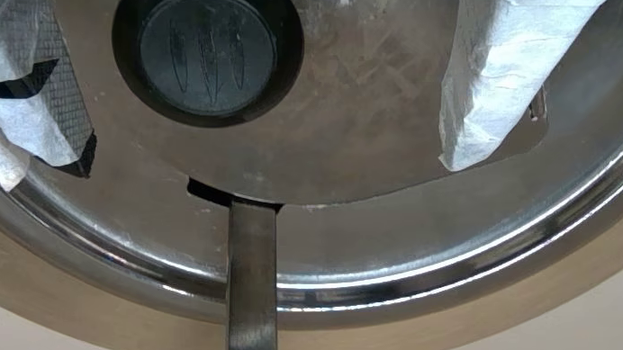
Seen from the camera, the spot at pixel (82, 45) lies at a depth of 5.8 inches.
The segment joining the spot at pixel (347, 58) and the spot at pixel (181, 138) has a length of 2.1 inches.
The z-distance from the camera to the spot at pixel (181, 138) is 6.6 inches.
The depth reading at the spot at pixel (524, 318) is 8.9 inches.
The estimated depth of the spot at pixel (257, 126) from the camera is 6.7 inches.
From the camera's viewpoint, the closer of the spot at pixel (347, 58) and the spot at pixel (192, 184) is the spot at pixel (347, 58).
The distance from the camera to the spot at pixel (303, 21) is 5.9 inches.
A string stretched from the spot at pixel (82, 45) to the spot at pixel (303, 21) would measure 2.3 inches.
